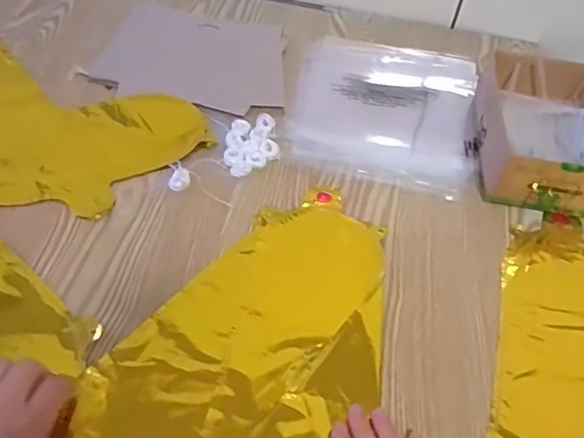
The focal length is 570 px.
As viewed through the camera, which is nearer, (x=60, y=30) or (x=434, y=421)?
(x=434, y=421)

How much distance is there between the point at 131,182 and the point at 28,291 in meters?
0.144

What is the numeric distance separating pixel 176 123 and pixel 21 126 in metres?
0.165

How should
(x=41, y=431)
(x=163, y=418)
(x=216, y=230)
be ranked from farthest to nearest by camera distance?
(x=216, y=230), (x=163, y=418), (x=41, y=431)

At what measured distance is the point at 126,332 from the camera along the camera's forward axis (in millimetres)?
471

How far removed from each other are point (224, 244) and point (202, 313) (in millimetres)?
74

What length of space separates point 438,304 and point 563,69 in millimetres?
339

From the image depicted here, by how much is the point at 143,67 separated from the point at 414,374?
0.493 m

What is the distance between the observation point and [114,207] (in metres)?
0.550

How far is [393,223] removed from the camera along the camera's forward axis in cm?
57.2

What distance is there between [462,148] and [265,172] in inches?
9.11

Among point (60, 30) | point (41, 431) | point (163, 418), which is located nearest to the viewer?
point (41, 431)

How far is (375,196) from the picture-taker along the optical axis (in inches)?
23.36

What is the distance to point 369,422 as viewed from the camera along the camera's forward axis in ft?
1.436

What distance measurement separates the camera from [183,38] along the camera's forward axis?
0.731 m

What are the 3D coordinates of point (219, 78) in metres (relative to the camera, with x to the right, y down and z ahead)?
(-0.100, -0.193, 0.776)

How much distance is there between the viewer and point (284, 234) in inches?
21.46

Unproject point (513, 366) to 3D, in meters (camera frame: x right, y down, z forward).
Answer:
(0.183, 0.121, 0.484)

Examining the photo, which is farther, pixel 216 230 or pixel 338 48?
pixel 338 48

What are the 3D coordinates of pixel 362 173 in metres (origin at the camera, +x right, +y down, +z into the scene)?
(0.076, -0.050, 0.614)

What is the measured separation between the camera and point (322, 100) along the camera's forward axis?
672 mm

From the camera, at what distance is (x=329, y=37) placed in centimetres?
76.4
